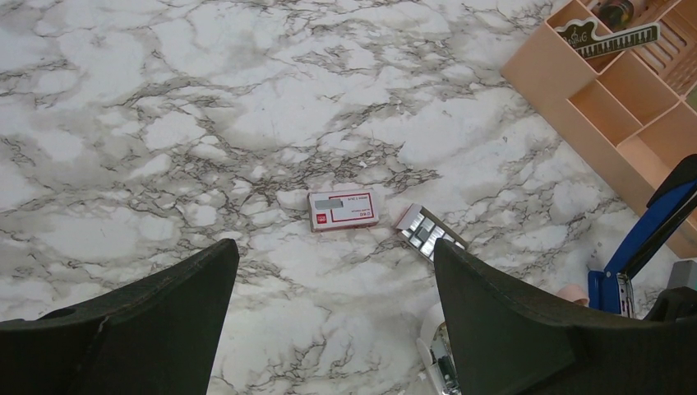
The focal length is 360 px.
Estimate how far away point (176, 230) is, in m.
0.34
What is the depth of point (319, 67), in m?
0.42
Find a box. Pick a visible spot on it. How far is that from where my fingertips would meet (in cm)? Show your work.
Where the fingertips would meet: at (334, 247), depth ≈ 14.9 cm
Box: at (343, 210), depth ≈ 35.8 cm
Forward = object depth − fingertip depth = 35.8 − 14.9 = 20.9 cm
Right of the fingertips ≈ -0.1 cm
Down from the fingertips ≈ -1.0 cm
Total distance = √(forward² + right² + down²) = √(20.9² + (-0.1)² + (-1.0)²) = 20.9 cm
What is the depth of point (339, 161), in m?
0.39
